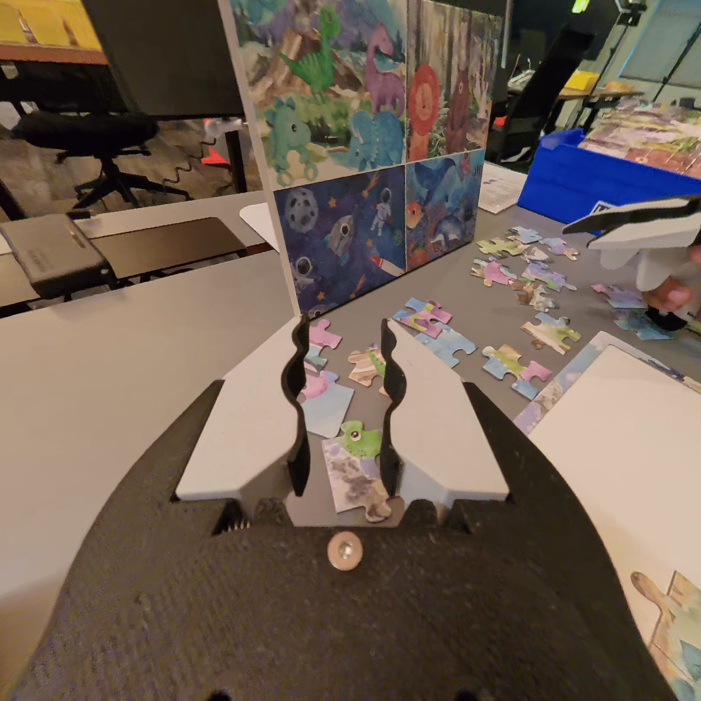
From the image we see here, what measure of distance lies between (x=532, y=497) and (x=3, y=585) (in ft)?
0.743

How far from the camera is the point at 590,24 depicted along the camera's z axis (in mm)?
3549

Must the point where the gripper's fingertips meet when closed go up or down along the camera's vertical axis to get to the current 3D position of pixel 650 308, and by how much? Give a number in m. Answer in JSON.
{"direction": "up", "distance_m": 0.030}

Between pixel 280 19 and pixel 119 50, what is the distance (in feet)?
0.305

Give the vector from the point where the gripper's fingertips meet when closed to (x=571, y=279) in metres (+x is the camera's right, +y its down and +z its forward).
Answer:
(0.284, -0.077, 0.224)

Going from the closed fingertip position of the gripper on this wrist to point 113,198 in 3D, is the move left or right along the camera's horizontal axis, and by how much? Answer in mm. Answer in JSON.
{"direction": "left", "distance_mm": 1479}

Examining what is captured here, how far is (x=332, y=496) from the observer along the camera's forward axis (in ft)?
0.578

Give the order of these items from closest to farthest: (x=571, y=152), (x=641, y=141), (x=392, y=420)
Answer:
1. (x=392, y=420)
2. (x=571, y=152)
3. (x=641, y=141)

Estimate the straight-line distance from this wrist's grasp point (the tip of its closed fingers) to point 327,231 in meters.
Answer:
0.136

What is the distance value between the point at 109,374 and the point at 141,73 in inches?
7.60

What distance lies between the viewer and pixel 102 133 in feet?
4.556

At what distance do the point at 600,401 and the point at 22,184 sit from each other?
3110mm

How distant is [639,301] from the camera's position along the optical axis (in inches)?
14.03

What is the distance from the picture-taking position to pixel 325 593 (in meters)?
0.045

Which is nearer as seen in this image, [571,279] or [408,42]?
[408,42]

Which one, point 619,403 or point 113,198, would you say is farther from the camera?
point 113,198

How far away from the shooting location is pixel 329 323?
0.279 m

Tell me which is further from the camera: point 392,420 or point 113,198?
point 113,198

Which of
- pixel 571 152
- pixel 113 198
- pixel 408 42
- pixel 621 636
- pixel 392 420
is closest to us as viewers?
pixel 621 636

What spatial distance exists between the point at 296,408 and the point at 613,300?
0.432 meters

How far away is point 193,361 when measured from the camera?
0.235 metres

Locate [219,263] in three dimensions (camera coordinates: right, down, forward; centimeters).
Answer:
(-14.8, -9.8, 33.3)

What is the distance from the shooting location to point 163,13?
0.547ft

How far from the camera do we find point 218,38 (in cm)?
18.4

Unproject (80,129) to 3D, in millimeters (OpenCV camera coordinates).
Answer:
(-1225, -1002, 1335)

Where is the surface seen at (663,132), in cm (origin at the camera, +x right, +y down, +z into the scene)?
(55.0, -38.2, 51.6)
